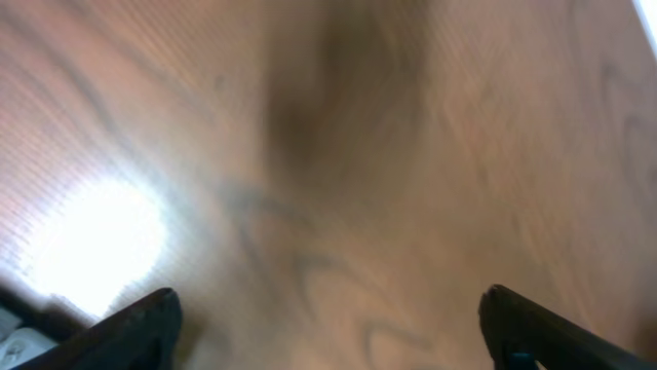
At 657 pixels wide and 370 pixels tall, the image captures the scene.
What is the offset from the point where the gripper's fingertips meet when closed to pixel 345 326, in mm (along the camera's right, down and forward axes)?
(17, 120, 268)

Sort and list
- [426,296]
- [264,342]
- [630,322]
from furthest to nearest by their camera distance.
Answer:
1. [630,322]
2. [426,296]
3. [264,342]

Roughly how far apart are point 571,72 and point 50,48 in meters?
0.553

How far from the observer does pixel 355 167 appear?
345 mm

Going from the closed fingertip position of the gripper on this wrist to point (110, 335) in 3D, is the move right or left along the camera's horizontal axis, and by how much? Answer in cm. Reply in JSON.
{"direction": "left", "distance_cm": 4.4}

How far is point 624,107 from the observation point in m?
0.469

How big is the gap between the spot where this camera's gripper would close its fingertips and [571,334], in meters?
0.057

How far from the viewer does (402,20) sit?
0.340 m

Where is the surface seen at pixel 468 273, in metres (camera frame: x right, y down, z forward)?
(0.172, 0.110, 0.416)

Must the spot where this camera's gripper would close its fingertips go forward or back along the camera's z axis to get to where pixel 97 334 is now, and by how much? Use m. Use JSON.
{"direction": "back", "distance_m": 0.029}

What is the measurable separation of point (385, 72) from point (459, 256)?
236mm

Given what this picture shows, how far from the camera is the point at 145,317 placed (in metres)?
0.079

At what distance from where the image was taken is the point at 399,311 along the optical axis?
0.386 meters

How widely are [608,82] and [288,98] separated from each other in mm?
446

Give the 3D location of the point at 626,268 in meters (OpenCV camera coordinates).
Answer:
(0.470, 0.132, 0.525)

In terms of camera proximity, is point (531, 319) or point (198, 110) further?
point (198, 110)

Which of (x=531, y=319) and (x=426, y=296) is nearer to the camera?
(x=531, y=319)

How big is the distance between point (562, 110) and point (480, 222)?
186mm

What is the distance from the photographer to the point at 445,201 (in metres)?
0.388

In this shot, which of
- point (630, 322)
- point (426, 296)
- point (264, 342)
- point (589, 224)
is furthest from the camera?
point (630, 322)

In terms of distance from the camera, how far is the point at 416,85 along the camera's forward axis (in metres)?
0.355

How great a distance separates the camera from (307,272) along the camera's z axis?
1.116 ft

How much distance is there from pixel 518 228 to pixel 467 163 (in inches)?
4.95

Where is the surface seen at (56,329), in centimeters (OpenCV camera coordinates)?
(-22.4, 11.7, 26.9)

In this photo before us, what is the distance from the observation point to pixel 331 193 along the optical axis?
13.35 inches

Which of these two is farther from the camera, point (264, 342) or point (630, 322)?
point (630, 322)

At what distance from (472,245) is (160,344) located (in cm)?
39.5
